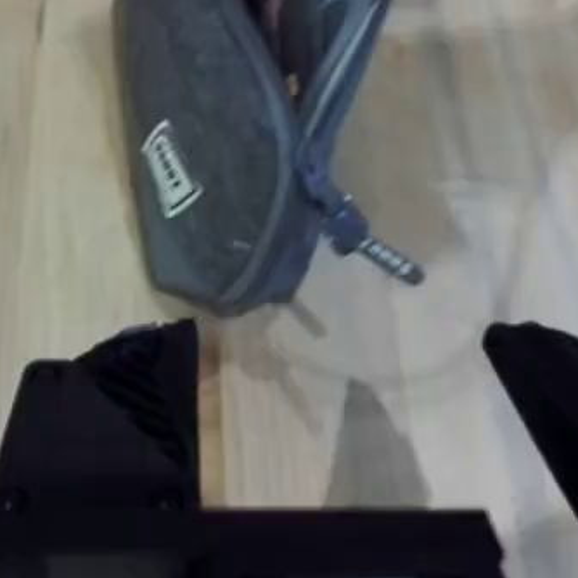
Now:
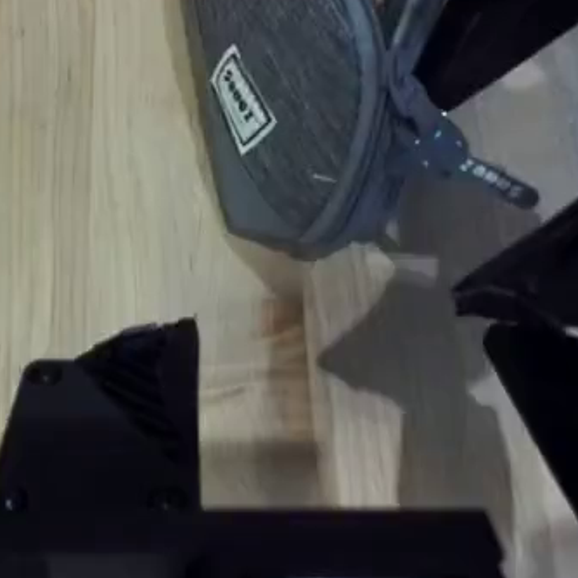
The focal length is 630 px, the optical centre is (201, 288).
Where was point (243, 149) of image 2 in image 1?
[169, 213]
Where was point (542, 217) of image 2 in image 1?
[427, 288]
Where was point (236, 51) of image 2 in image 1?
[167, 125]
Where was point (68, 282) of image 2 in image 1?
out of view
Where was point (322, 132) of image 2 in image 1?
[243, 204]
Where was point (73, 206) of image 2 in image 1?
[4, 255]
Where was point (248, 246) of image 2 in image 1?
[171, 302]
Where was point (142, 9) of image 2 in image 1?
[80, 76]
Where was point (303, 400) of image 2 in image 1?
[217, 448]
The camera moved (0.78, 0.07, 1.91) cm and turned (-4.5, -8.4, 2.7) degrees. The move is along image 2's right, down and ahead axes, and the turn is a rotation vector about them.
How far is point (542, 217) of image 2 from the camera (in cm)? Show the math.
Same point in image 1: (427, 288)
Lens distortion: small
Without the rotation = (427, 288) rotated by (4.5, 8.4, -2.7) degrees = (538, 223)
Parallax in y = 223 - 217 = 6 px, too small to triangulate
Depth ≈ 28.7 cm
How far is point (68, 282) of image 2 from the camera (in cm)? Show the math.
Same point in image 1: out of view, so can't triangulate
Depth ≈ 26.3 cm
